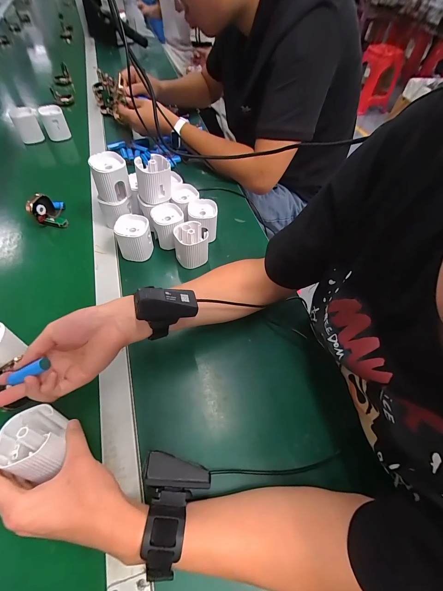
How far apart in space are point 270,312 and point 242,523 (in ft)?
0.883

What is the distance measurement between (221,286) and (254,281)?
50 mm

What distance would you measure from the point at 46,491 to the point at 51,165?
87.4 cm

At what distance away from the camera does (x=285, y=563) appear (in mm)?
223

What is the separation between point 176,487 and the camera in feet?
0.859

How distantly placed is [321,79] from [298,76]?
0.053 meters

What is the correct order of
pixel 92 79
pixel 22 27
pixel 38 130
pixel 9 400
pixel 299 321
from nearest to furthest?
pixel 9 400
pixel 299 321
pixel 38 130
pixel 92 79
pixel 22 27

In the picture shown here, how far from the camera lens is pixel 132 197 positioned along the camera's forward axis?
0.516 meters

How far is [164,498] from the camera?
0.256 meters

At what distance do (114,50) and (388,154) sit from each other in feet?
5.672

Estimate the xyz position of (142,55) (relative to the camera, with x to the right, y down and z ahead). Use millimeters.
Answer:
(-424, -1294, 1412)

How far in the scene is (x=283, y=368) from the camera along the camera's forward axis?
0.410 metres

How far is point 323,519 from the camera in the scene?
24.3 cm

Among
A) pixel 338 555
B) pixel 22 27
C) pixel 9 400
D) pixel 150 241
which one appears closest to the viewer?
pixel 338 555

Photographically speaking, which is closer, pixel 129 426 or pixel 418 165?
pixel 418 165

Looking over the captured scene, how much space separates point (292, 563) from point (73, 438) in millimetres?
234

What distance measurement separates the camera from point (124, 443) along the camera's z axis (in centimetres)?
32.3

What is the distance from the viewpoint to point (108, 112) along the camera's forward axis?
84.5cm

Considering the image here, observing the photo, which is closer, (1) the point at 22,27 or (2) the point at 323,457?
(2) the point at 323,457

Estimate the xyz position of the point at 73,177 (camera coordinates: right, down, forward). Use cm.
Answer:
(-47.9, -38.3, 84.8)

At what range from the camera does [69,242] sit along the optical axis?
0.591m

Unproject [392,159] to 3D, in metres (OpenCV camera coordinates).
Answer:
(0.142, -0.113, 0.217)

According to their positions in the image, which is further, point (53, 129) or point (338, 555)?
point (53, 129)
